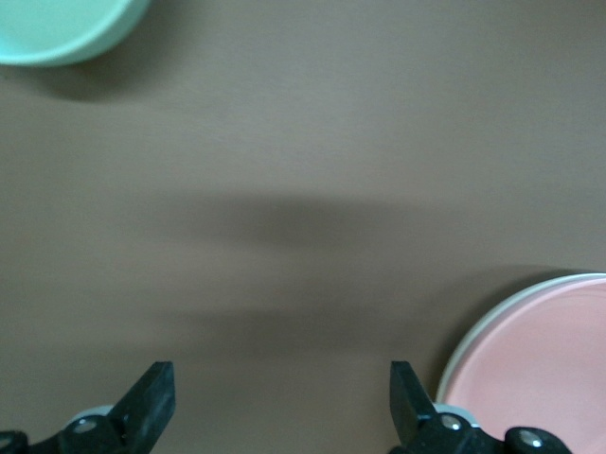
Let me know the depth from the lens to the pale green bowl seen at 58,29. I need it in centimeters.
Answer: 19.5 cm.
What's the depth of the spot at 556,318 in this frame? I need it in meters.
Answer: 0.246 m.
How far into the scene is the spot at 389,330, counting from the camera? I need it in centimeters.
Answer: 25.4 cm.
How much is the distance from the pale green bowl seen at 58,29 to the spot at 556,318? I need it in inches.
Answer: 13.8 in.
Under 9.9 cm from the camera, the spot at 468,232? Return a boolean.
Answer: False
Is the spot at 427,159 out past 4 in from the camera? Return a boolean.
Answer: True
